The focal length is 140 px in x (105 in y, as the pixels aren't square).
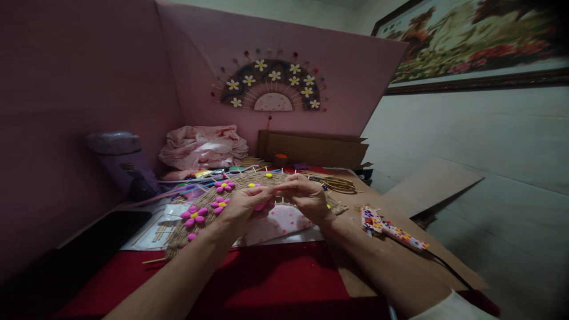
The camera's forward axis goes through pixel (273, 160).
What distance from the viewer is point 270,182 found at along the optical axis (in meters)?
0.37

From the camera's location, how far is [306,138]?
2.040ft

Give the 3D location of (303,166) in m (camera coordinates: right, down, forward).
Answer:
(0.129, 0.035, 0.601)

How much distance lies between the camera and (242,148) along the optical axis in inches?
22.67

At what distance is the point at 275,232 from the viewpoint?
0.28 m

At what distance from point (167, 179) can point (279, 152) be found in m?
0.39

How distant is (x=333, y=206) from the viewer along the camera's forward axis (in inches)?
14.86

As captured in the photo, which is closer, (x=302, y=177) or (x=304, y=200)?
(x=304, y=200)

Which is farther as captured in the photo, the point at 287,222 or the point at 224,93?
the point at 224,93

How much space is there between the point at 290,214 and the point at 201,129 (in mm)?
462

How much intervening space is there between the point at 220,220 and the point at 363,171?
1.97 meters

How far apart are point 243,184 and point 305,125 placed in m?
0.43

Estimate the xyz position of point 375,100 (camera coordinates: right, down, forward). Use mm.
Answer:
(411, -321, 557)

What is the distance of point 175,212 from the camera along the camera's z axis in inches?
12.50

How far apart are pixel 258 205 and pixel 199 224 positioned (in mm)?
135

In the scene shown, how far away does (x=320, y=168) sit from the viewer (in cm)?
62.1

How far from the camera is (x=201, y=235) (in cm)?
19.4

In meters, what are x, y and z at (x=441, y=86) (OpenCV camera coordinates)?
(1.247, -0.734, 1.025)

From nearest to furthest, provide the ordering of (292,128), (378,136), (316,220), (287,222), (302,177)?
(316,220), (302,177), (287,222), (292,128), (378,136)

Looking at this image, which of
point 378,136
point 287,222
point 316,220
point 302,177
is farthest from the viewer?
point 378,136

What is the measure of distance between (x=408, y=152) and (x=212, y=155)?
5.482ft

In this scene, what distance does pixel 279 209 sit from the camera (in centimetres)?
31.8

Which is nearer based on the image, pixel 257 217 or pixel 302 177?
pixel 257 217
